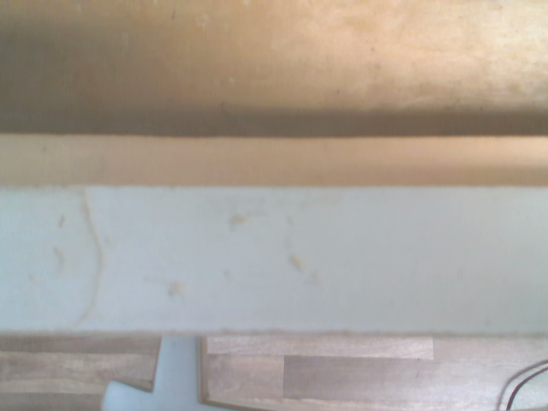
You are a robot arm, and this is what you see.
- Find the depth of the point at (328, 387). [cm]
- Roughly 87.0 centimeters.
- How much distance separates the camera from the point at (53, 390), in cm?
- Roughly 87.3 centimeters.
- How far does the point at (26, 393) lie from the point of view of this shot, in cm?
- Roughly 87.2 centimeters.
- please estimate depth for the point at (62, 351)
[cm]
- Roughly 88.5 centimeters.
